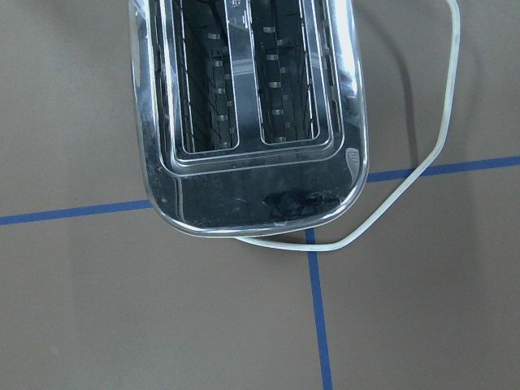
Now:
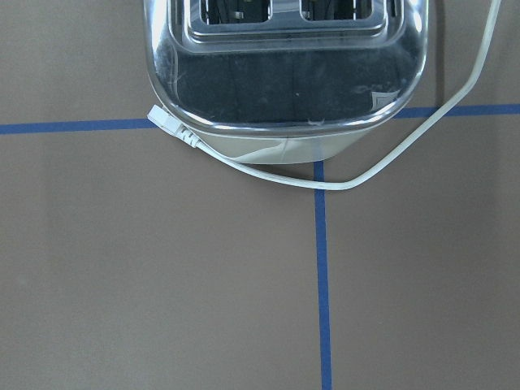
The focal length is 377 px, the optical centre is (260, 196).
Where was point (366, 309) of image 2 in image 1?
[364, 361]
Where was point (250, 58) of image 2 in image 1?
[224, 177]
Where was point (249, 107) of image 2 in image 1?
[225, 215]
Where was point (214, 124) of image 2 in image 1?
[199, 230]
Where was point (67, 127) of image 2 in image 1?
[88, 211]
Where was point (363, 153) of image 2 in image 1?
[349, 216]
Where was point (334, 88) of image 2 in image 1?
[292, 196]
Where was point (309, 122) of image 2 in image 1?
[275, 223]
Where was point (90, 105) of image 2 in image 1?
[107, 190]
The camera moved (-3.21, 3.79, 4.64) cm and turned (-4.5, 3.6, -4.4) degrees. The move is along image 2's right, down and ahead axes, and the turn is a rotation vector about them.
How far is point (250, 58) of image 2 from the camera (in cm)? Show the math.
Same point in image 1: (224, 177)
Lens distortion: small
Without the rotation = (224, 177) rotated by (4.5, -3.6, 4.4) degrees = (202, 143)
Disparity in y = 143 − 58 = 85 px
Pixels from centre = 143 − 196 = -53 px
Depth = (focal length × move down − pixels from centre × move ahead) ÷ disparity = (377 × 3.79 − (-53) × 4.64) ÷ 85 = (1428.83 − (-245.92)) ÷ 85 = 1674.75 ÷ 85 = 19.7 cm
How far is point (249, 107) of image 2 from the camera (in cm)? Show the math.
Same point in image 1: (225, 215)
Lens distortion: small
Without the rotation = (225, 215) rotated by (4.5, -3.6, 4.4) degrees = (201, 182)
Disparity in y = 182 − 107 = 75 px
Pixels from centre = 182 − 196 = -14 px
Depth = (focal length × move down − pixels from centre × move ahead) ÷ disparity = (377 × 3.79 − (-14) × 4.64) ÷ 75 = (1428.83 − (-64.96)) ÷ 75 = 1493.79 ÷ 75 = 19.9 cm
